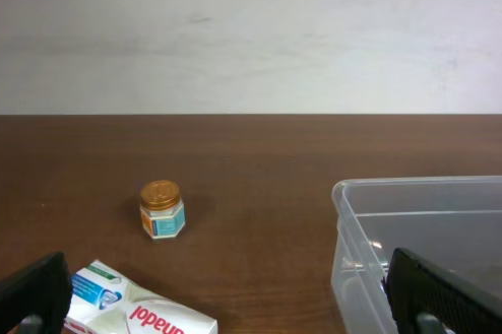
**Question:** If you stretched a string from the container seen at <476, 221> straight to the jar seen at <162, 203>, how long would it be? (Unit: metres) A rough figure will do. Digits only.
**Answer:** 0.29

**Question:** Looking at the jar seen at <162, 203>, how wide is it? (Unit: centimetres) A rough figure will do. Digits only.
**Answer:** 4

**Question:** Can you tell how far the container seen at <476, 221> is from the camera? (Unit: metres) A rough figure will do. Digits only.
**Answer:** 0.29

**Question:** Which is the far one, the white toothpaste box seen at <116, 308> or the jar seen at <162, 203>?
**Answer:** jar

